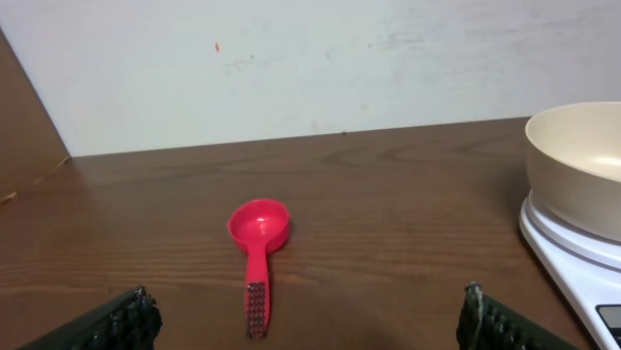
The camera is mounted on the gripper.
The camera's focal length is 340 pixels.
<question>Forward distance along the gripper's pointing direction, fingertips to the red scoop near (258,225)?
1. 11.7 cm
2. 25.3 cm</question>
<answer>2. 25.3 cm</answer>
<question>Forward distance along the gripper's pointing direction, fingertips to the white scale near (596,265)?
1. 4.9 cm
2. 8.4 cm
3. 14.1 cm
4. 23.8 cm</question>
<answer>3. 14.1 cm</answer>
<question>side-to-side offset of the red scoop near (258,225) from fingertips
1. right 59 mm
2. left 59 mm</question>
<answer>2. left 59 mm</answer>
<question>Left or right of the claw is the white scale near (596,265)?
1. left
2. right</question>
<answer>2. right</answer>
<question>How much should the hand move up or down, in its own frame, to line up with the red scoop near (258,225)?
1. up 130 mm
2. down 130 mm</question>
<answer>2. down 130 mm</answer>
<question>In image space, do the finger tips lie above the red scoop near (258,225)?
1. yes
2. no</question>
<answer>2. no</answer>
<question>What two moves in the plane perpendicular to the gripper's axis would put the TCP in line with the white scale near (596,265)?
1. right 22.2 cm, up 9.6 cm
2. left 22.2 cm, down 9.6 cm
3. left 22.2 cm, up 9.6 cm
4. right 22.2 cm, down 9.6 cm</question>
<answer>4. right 22.2 cm, down 9.6 cm</answer>
